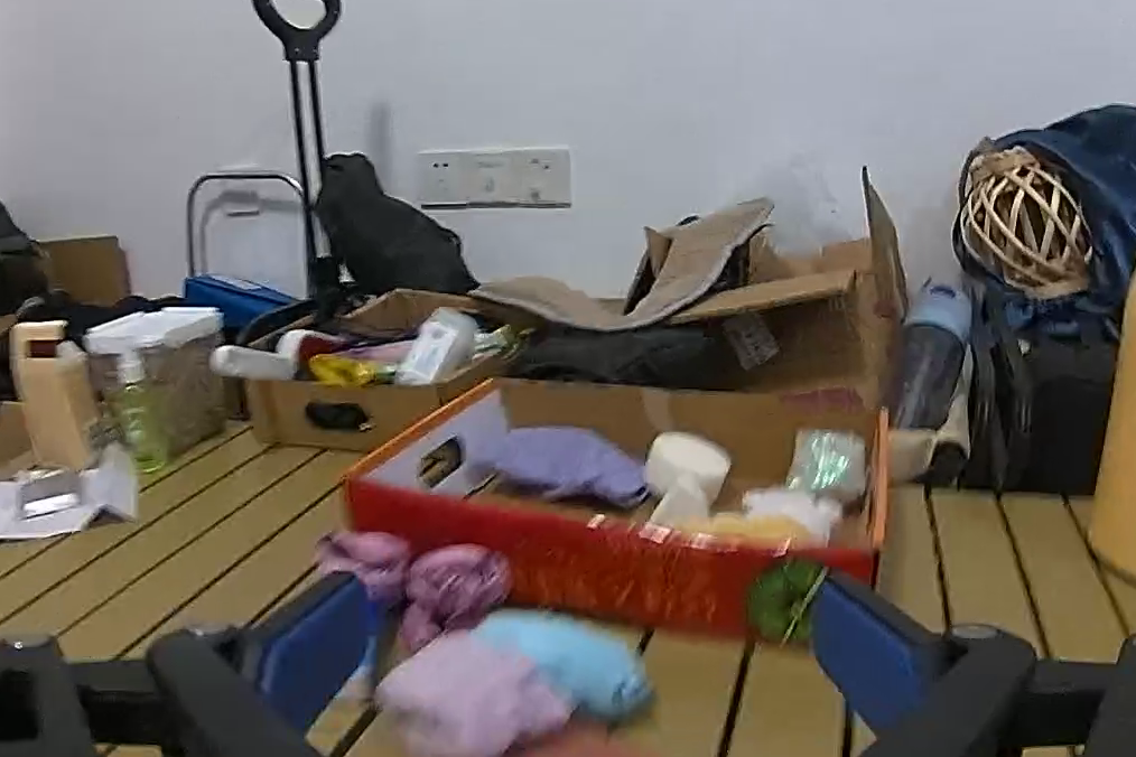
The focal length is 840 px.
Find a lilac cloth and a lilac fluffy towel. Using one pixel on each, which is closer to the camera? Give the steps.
Lilac cloth: pixel (557, 463), depth ≈ 62.1 cm
Lilac fluffy towel: pixel (464, 700), depth ≈ 32.1 cm
Comparison: 32.1 < 62.1
Closer to the camera: lilac fluffy towel
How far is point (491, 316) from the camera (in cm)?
95.3
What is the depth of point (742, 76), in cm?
110.4
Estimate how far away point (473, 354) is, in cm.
75.0
